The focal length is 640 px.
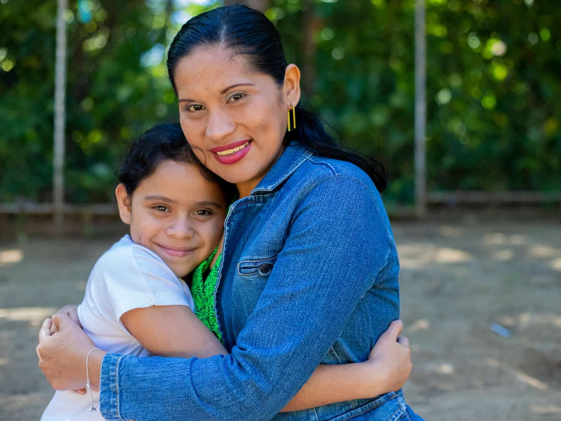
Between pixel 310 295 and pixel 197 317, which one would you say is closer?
pixel 310 295

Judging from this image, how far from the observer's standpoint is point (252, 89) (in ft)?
5.39

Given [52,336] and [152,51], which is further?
[152,51]

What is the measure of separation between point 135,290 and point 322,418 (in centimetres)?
56

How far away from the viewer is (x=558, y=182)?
7211 mm

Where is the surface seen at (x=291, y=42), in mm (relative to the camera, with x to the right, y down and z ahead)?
(123, -1842, 6979)

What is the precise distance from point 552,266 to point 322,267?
4370 mm

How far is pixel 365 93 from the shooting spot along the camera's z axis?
22.3 ft

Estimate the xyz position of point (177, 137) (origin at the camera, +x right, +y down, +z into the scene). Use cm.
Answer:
(-31, -22, 192)

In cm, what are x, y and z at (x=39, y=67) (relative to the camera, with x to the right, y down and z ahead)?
(-236, -140, 626)

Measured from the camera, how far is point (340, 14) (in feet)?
22.4

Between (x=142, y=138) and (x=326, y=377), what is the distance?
955 mm

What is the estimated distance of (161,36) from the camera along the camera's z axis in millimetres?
6659

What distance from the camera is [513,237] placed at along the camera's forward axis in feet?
20.5

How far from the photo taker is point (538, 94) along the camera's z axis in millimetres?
7425

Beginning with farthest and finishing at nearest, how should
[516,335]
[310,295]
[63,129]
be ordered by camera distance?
[63,129]
[516,335]
[310,295]

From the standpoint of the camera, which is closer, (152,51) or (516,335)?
(516,335)

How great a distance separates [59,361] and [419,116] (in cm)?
550

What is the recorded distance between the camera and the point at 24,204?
19.6 feet

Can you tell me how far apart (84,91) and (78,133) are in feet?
1.65

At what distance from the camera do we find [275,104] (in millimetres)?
1688

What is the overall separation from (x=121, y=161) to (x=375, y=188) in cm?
95

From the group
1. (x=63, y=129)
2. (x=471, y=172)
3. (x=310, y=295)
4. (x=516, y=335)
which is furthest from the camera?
(x=471, y=172)
